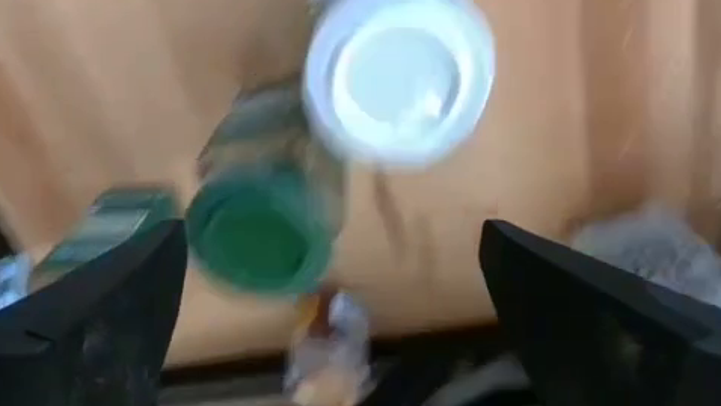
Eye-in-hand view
In image pixels, stepping by dx = x of the white-lidded jar at [397, 61] minus x of the green-lidded jar at [257, 218] moves you which way, left or right? Answer: right
When swapping the green-lidded jar at [257, 218] and the white-lidded jar at [397, 61], which object travels toward the left of the frame: the green-lidded jar at [257, 218] or the white-lidded jar at [397, 61]? Answer: the white-lidded jar
If the image were displayed upside down on a monitor, which of the white-lidded jar at [397, 61] or the green-lidded jar at [257, 218] would a viewer see further up the screen? Answer: the green-lidded jar
